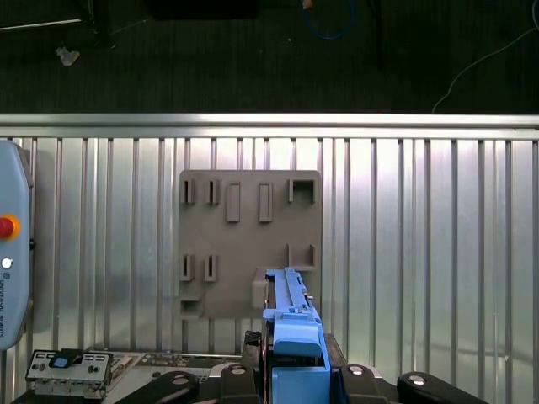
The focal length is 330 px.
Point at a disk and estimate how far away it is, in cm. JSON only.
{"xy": [290, 323], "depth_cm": 12.8}
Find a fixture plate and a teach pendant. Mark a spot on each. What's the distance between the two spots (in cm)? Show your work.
Fixture plate: at (249, 244), depth: about 48.5 cm
Teach pendant: at (9, 252), depth: about 45.9 cm
Gap across the image: about 33.3 cm
Depth gap = 48.5 - 45.9 = 2.6 cm
Straight-line distance = sqrt(gap across the image^2 + depth gap^2) = sqrt(33.3^2 + 2.6^2) = 33.4 cm
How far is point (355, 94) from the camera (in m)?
1.324
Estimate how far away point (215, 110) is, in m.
1.337
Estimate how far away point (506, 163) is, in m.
0.492
